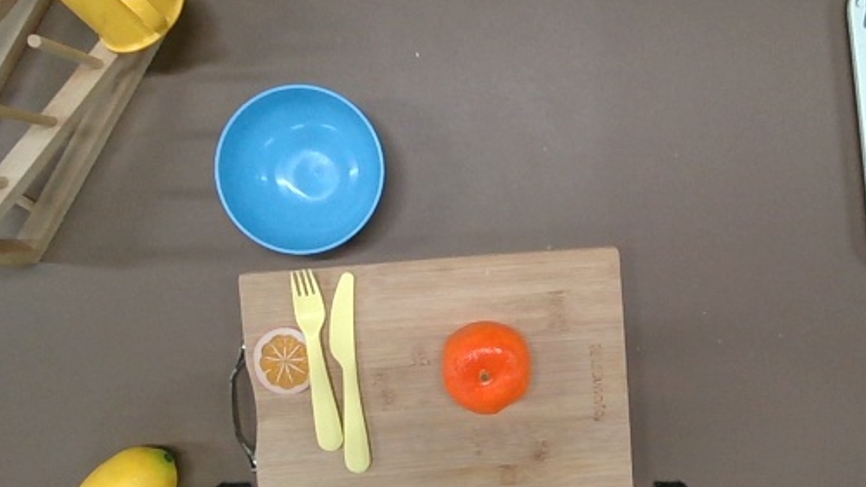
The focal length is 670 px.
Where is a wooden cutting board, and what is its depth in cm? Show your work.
Pixel: (548, 460)
Edge pixels: (256, 407), (626, 380)
Size in pixels = sqrt((626 - 256)^2 + (407 - 380)^2) = 371 px
Real size ≈ 32.2 cm
Depth = focal length * real size / size in pixels = 670 * 32.2 / 371 = 58.2 cm
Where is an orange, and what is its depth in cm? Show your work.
Pixel: (485, 356)
Edge pixels: (486, 321), (486, 413)
Size in pixels = 413 - 321 = 92 px
Real size ≈ 7.3 cm
Depth = focal length * real size / size in pixels = 670 * 7.3 / 92 = 53.2 cm
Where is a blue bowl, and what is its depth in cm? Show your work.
Pixel: (297, 156)
Edge pixels: (215, 169), (383, 169)
Size in pixels = 383 - 215 = 168 px
Real size ≈ 13.3 cm
Depth = focal length * real size / size in pixels = 670 * 13.3 / 168 = 53.0 cm
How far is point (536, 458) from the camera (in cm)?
58.8
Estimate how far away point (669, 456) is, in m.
0.604
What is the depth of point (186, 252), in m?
0.589
